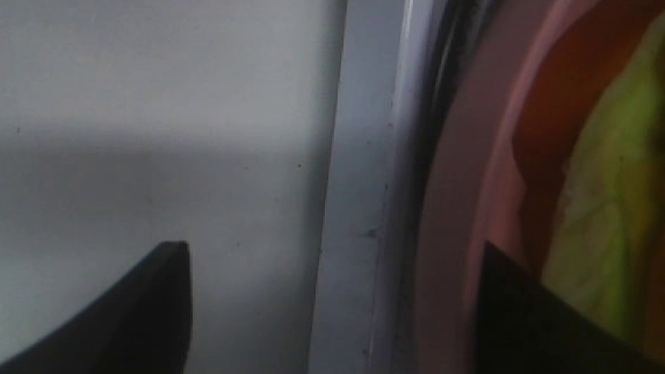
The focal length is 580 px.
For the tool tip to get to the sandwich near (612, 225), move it 7 cm to the right, 0 cm up and 2 cm forward.
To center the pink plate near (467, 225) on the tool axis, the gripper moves 3 cm to the right and 1 cm up.
